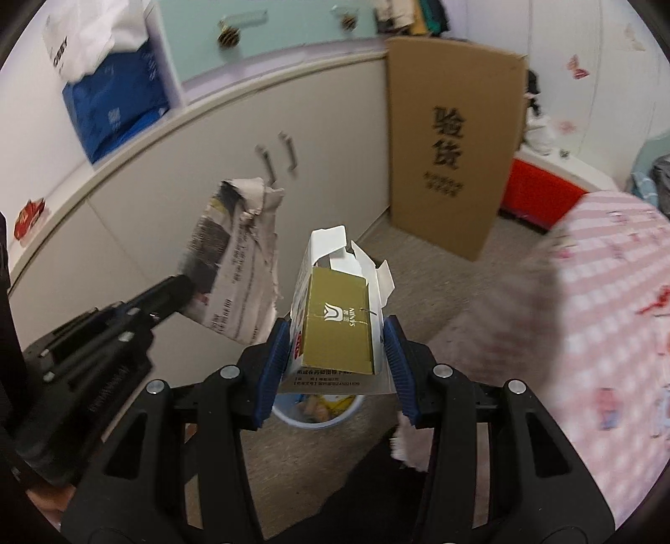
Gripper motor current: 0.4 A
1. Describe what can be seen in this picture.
A black two-jawed gripper holds a small open white carton with a gold-coloured panel, with a second black gripper holding crumpled newspaper on the left, in a room with white cabinets, a large cardboard box and a pink and white checked cover.
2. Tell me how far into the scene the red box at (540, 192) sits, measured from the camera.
88.3 centimetres
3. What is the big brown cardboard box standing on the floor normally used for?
It is normally used for packing, storing or shipping goods.
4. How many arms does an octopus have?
An octopus has eight arms.
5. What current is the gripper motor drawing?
The gripper motor is drawing 0.4 A.
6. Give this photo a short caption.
Gripper holding an open carton
